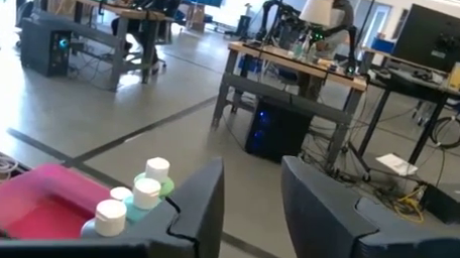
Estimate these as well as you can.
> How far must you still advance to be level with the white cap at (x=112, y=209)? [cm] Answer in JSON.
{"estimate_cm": 15.6}
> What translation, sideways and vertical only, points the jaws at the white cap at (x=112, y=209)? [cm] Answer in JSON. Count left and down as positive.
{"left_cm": 11.7, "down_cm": 12.9}
